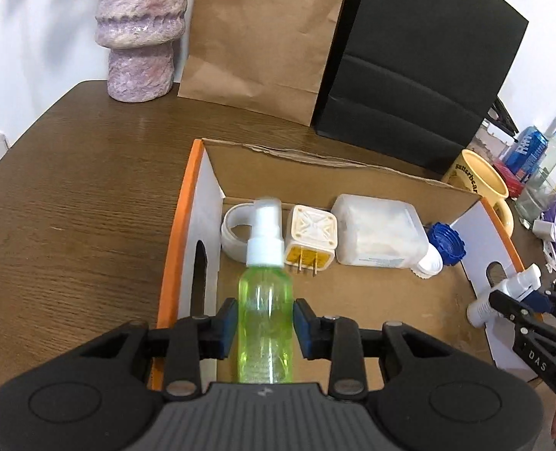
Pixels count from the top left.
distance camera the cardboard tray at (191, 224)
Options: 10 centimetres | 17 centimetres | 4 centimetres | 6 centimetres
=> 17 centimetres
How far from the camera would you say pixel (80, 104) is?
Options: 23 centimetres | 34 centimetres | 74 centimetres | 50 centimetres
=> 34 centimetres
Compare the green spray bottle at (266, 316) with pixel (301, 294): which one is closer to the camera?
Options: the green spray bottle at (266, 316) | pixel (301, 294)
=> the green spray bottle at (266, 316)
